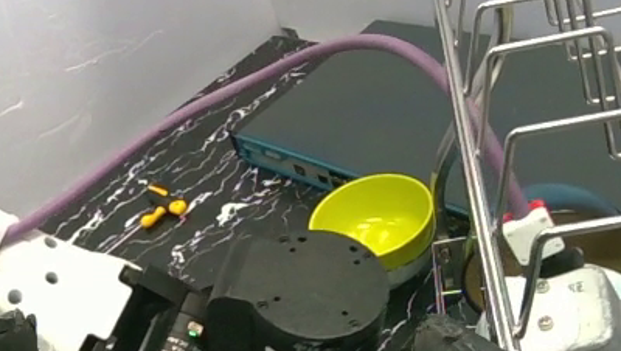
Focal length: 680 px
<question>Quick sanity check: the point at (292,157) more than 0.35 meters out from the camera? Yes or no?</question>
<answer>yes</answer>
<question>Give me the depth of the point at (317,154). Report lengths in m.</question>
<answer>Roughly 0.769 meters.</answer>
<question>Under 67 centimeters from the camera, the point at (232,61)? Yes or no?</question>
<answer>no</answer>
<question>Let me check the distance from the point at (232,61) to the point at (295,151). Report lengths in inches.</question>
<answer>It comes to 14.2 inches.</answer>
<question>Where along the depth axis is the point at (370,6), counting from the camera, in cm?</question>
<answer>Approximately 99.4 centimeters.</answer>
